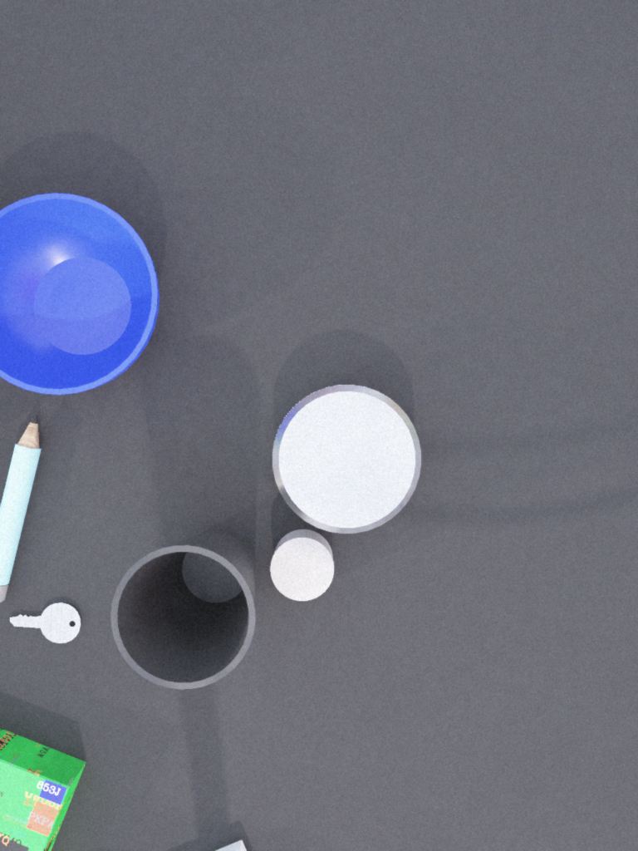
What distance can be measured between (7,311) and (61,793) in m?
0.283

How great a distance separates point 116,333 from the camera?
15.39 inches

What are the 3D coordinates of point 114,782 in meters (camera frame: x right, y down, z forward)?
(-0.127, 0.222, 0.399)

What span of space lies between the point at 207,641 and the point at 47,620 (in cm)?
12.1

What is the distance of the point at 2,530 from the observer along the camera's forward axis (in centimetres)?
38.2

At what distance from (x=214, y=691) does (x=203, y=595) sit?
61mm

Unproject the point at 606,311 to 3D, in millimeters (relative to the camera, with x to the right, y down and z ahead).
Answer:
(177, -70, 395)

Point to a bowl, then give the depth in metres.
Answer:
[71,294], 0.391 metres

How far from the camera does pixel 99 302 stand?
0.391 meters

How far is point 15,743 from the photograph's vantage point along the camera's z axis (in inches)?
15.34

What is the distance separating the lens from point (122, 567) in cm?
39.7

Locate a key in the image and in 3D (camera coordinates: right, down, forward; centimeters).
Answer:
(54, 622), at (-16.3, 12.1, 39.5)

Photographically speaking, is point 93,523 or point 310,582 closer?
point 310,582

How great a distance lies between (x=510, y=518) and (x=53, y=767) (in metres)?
0.313

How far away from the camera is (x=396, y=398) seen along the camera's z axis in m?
0.396

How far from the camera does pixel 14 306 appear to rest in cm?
38.4

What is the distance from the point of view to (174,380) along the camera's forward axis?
0.396 m

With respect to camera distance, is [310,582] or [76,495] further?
[76,495]
